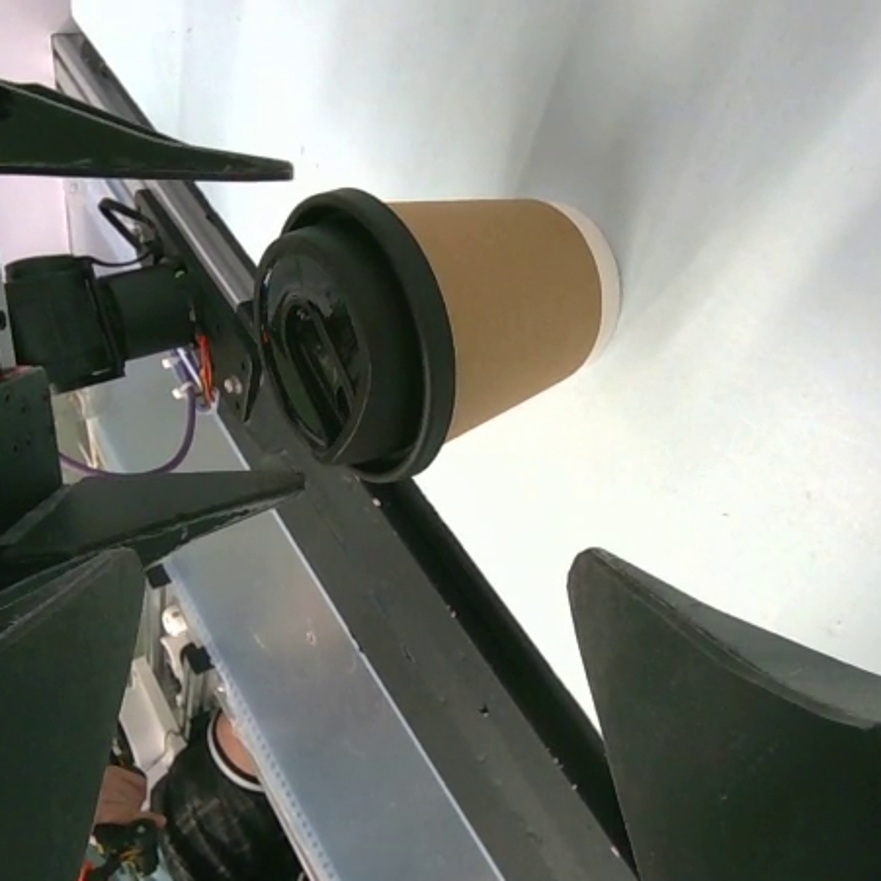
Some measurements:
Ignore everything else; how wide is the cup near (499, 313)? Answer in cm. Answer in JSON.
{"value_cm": 7.5}
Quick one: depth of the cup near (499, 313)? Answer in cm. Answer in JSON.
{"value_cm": 21.5}
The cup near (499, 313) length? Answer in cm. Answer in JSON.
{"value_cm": 11.0}
